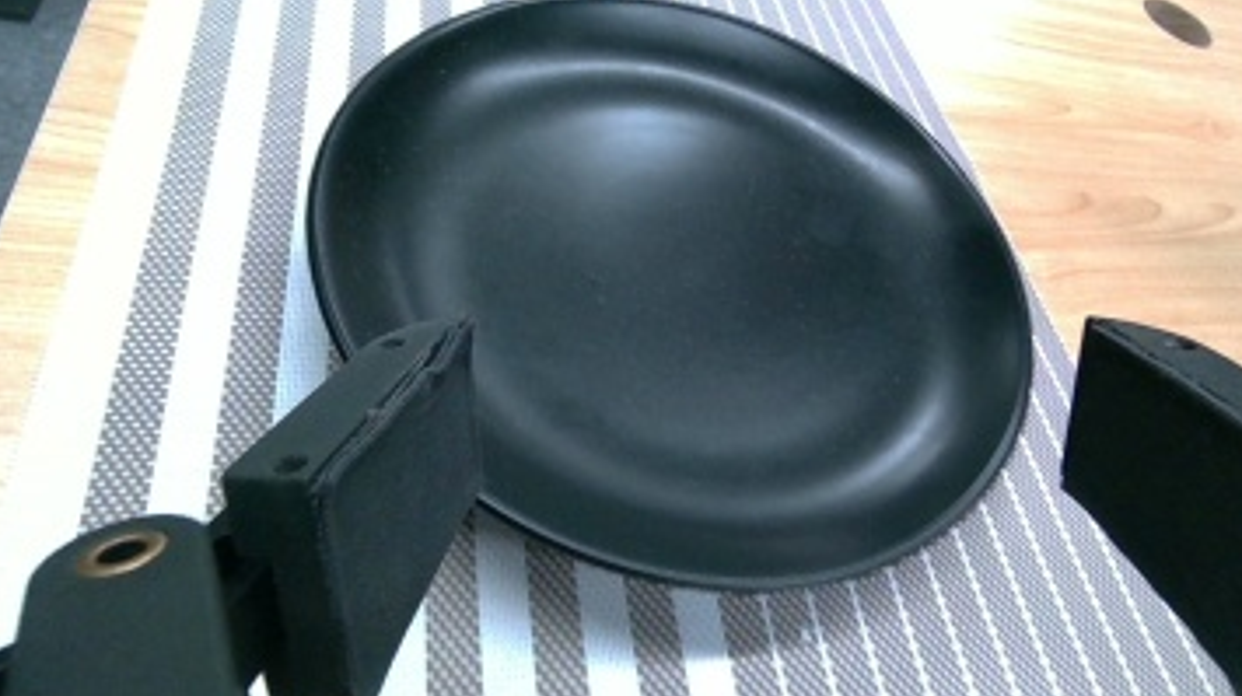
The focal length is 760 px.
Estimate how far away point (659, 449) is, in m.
0.204
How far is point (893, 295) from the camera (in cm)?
25.3
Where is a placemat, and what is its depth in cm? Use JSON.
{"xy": [1009, 634], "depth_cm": 20.5}
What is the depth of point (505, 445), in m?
0.187
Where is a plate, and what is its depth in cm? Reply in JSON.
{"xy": [617, 180], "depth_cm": 25.6}
